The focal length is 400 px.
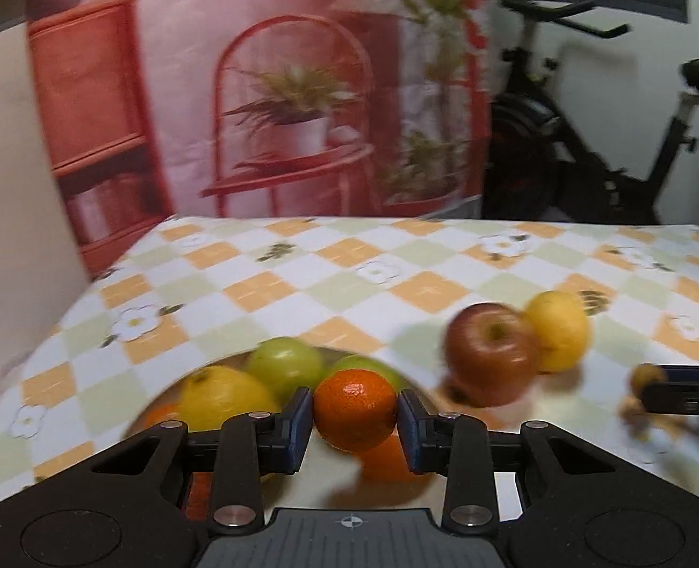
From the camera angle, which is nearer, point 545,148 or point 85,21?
point 85,21

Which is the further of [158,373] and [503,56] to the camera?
[503,56]

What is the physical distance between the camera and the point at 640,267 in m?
0.379

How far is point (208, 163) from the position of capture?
761 millimetres

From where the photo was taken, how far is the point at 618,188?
92.2cm

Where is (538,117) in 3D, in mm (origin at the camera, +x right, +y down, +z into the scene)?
(622, -556, 1146)

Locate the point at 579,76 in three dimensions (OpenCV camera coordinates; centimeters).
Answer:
(86.4, -79.7, 119.3)

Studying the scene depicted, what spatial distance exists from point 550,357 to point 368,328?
14.3cm

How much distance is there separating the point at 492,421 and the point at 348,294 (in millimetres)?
177

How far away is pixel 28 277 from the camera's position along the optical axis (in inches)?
31.84

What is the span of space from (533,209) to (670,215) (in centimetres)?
55.0

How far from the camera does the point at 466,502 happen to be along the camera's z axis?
2.37 inches

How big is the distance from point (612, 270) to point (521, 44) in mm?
1110

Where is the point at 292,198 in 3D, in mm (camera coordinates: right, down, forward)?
(-134, -201, 919)

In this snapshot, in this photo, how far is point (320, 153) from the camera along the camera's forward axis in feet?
3.003

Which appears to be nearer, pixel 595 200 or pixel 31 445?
pixel 31 445

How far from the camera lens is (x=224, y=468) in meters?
0.072

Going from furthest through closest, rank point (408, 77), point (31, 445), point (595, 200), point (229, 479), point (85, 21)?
point (595, 200), point (408, 77), point (85, 21), point (31, 445), point (229, 479)

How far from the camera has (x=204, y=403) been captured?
6.78 inches

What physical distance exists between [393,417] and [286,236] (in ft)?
1.179

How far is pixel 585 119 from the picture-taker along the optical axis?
124.8 cm

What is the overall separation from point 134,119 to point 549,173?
1225 millimetres

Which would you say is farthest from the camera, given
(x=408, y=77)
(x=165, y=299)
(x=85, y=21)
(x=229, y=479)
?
(x=408, y=77)
